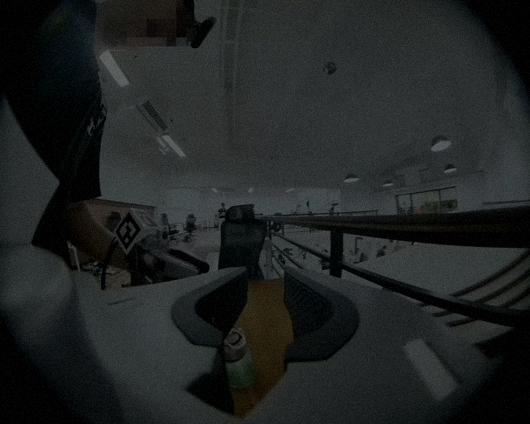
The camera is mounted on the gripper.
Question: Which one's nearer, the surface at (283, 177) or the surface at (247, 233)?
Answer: the surface at (247, 233)

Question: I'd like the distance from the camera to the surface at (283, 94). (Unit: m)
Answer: 2.07 meters

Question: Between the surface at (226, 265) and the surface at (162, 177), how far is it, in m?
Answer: 4.91 meters

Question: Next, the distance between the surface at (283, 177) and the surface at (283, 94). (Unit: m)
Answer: 2.82 meters

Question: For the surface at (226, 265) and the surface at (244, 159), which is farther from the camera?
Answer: the surface at (244, 159)

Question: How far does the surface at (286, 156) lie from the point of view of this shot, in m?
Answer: 4.43 meters

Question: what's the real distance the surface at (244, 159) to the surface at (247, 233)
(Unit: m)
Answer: 3.82 meters

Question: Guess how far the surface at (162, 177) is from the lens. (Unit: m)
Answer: 3.94 meters

